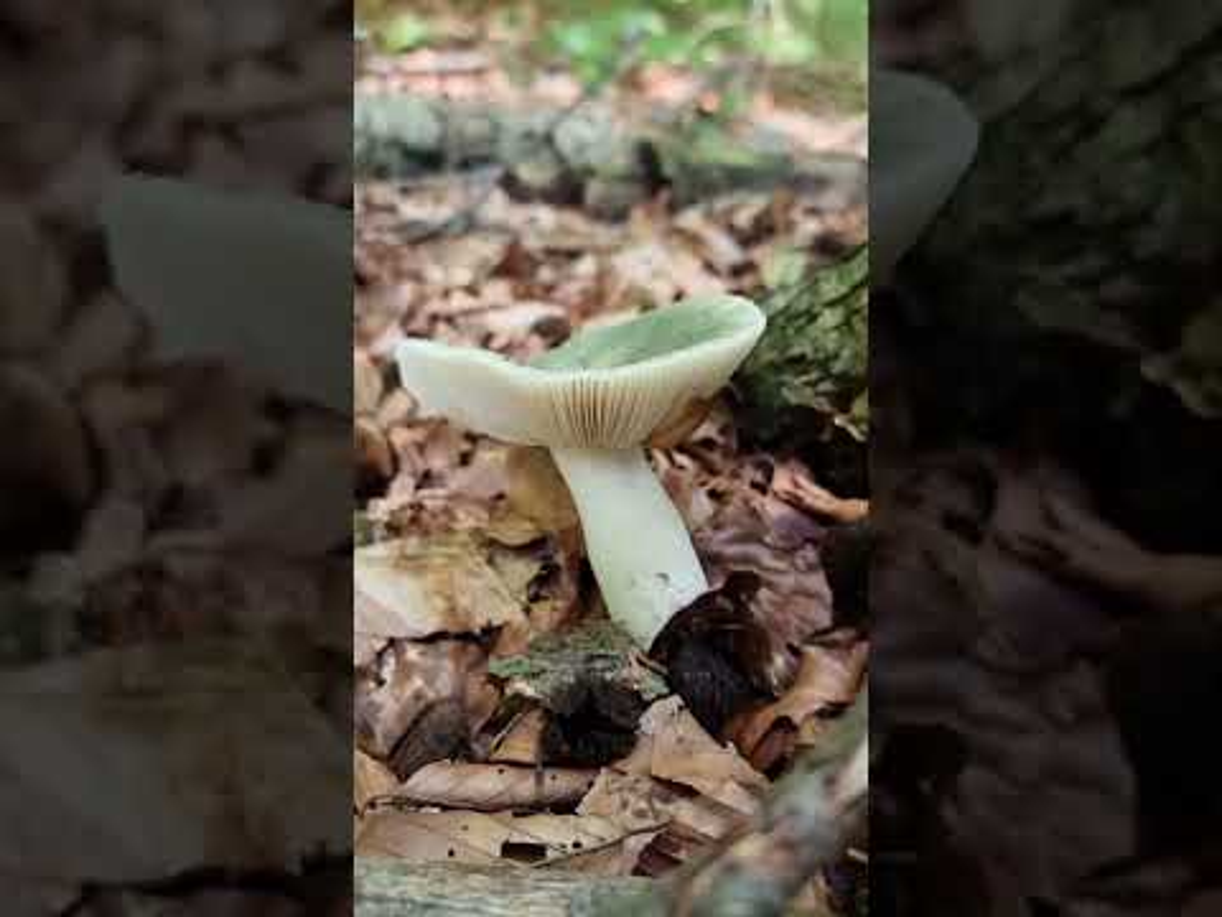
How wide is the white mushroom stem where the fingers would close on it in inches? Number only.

0.9

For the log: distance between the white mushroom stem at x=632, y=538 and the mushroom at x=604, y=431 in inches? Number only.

1.0

